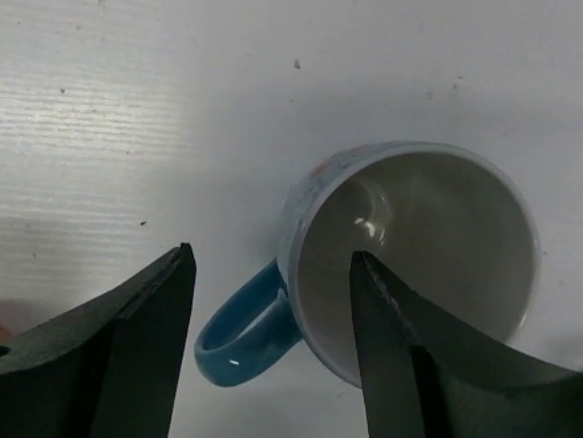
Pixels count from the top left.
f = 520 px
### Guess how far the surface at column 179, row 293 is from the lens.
133 millimeters

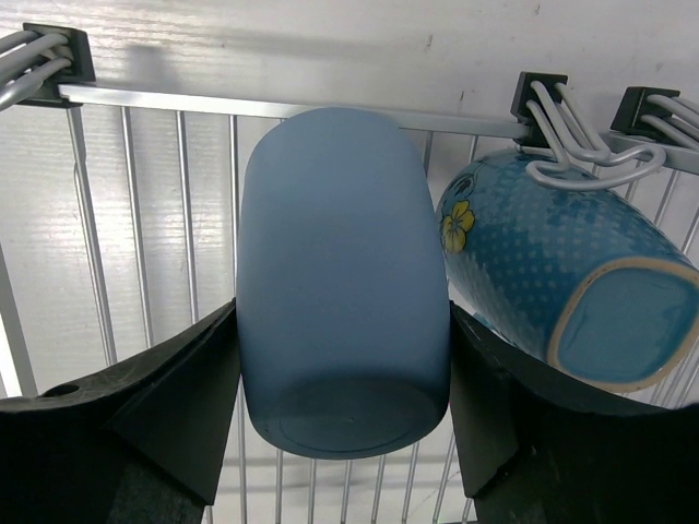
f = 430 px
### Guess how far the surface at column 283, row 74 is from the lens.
235 millimeters

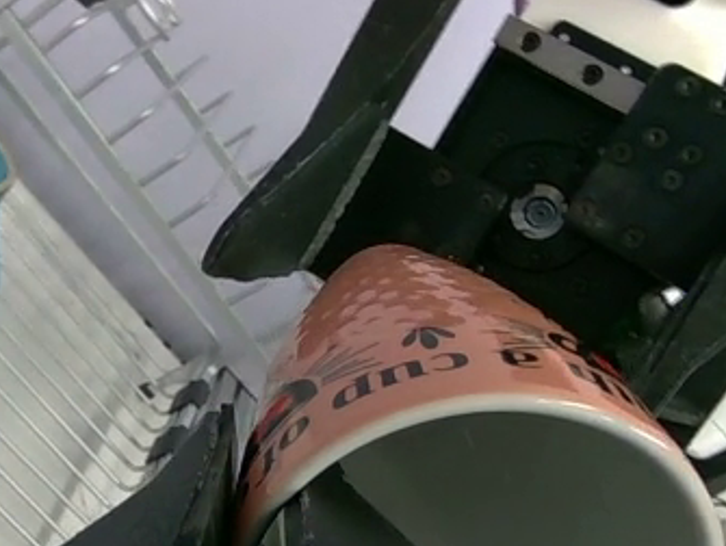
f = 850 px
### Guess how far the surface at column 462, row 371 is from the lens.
107 millimeters

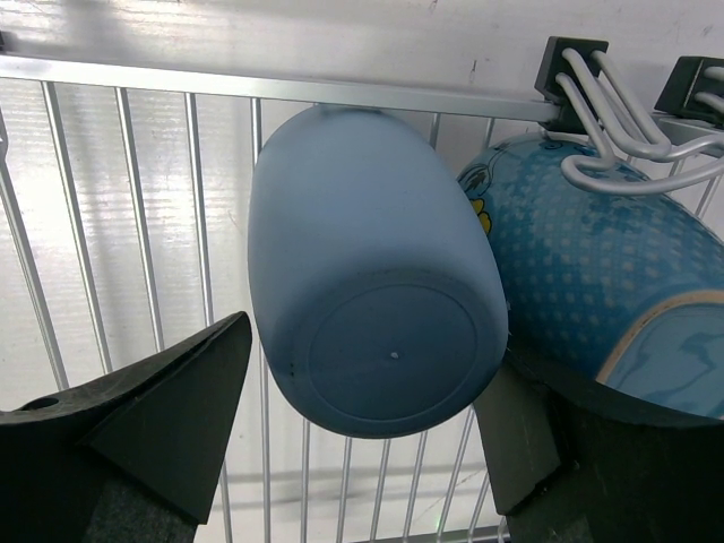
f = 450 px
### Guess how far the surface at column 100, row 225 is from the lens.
224 millimeters

